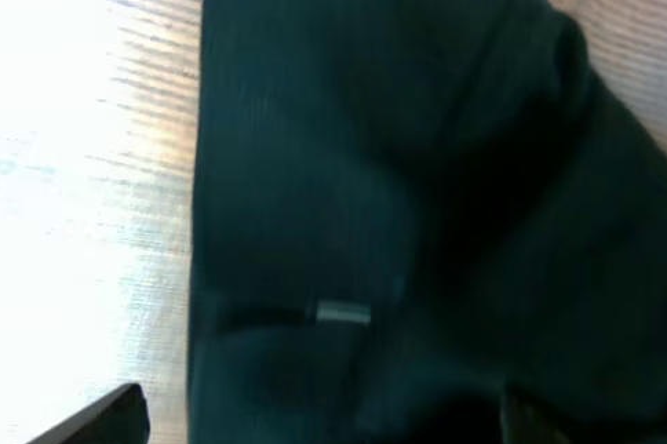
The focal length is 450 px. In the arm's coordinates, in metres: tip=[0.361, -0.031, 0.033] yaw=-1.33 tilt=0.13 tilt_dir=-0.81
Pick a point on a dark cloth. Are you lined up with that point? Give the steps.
Dark cloth: at (438, 185)
Spot straight below the gripper: (308, 304)
Error right in the picture ≈ 0.037 m
Error up in the picture ≈ 0.035 m
Picture right, in the arm's axes = (cos(yaw), sin(yaw)) = (cos(-1.33), sin(-1.33)) = (0.238, -0.971)
Picture up, in the arm's axes = (-sin(yaw), cos(yaw)) = (0.971, 0.238)
Move = error right × picture right + error up × picture up = 0.037 × (0.238, -0.971) + 0.035 × (0.971, 0.238) = (0.043, -0.028) m
Target = tip + move = (0.361, -0.031) + (0.043, -0.028) = (0.404, -0.059) m
Length of the move = √(0.043² + (-0.028)²) = 0.051 m
Lined up (within 0.02 m)? 0.051 ≥ 0.02, so no
